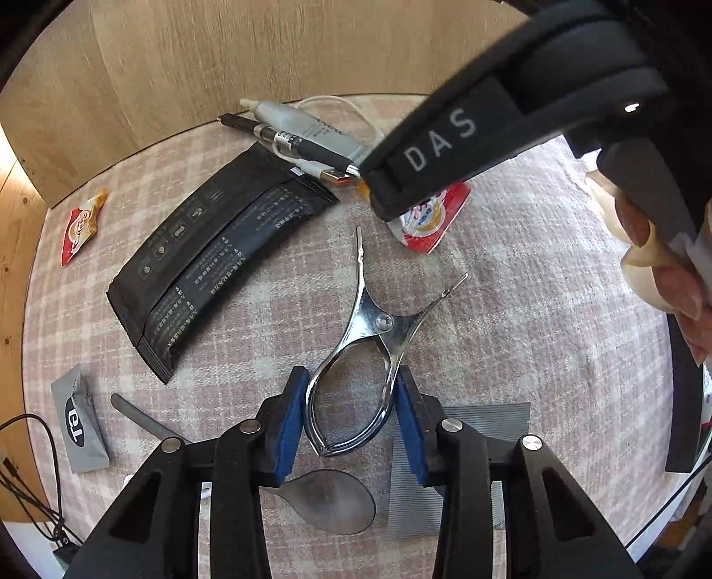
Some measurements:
* **front-most of the point at (531, 377), the point at (515, 452):** the point at (515, 452)
* **depth reading for the point at (225, 139):** 16.9 centimetres
* **the point at (205, 93) distance from the point at (305, 146):** 11.5 centimetres
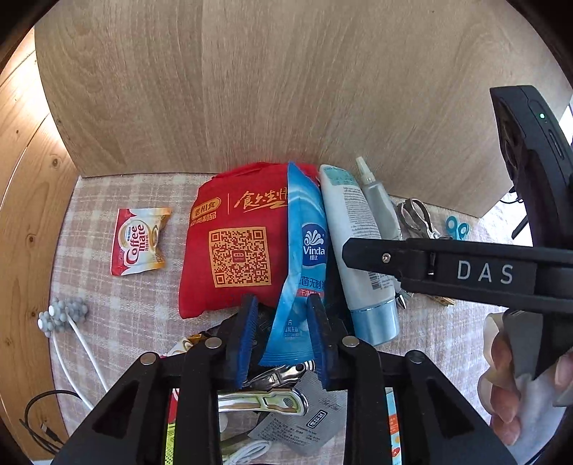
* **front-most of the point at (267, 128), the point at (337, 103):** the point at (337, 103)
* **depth reading for the point at (337, 380):** 6.6 centimetres
* **the point at (337, 380) distance from the point at (232, 386):** 3.8 centimetres
